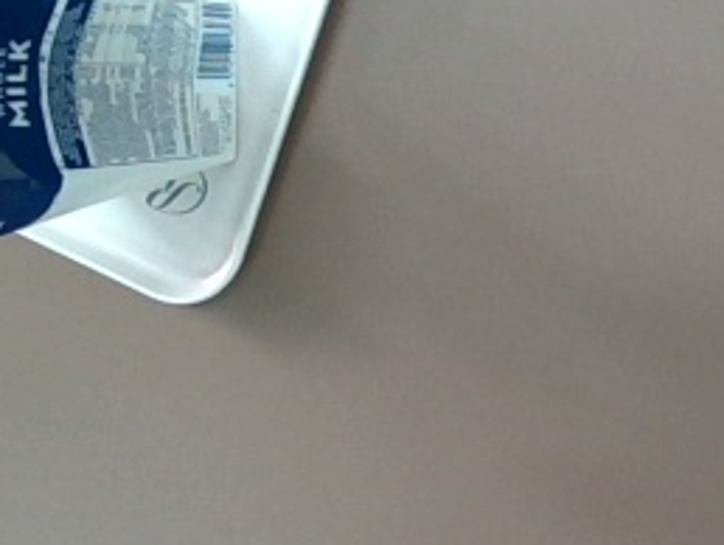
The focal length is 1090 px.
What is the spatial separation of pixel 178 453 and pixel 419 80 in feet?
0.723

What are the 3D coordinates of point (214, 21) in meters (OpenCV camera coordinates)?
(-0.059, -0.105, 0.482)

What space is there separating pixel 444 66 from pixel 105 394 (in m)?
0.236

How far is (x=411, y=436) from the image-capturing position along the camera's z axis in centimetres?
50.5

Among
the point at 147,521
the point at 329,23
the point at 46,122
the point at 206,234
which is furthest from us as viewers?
the point at 147,521

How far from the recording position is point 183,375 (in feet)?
1.778

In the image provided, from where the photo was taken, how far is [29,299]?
1.848 feet

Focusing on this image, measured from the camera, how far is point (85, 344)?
55.8 centimetres

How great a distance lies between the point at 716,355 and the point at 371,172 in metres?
0.170

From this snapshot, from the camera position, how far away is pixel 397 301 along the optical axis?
0.494 metres

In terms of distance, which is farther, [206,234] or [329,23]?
[206,234]

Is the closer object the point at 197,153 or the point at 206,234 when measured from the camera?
the point at 197,153

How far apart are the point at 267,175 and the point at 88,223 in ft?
0.315

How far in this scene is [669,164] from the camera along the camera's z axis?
43.7 cm

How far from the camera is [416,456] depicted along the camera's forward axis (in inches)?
19.93

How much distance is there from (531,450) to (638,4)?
0.200 meters

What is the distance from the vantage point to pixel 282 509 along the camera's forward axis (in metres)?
0.539

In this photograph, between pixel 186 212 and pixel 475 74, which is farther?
pixel 186 212

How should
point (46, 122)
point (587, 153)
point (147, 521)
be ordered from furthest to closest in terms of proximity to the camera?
point (147, 521) > point (587, 153) > point (46, 122)

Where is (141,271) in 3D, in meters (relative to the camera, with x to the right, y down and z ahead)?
(-0.099, 0.000, 0.533)

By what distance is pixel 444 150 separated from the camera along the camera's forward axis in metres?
0.472

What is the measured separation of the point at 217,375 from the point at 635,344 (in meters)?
0.201

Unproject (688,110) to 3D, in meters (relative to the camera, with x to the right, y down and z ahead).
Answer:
(0.132, -0.066, 0.430)
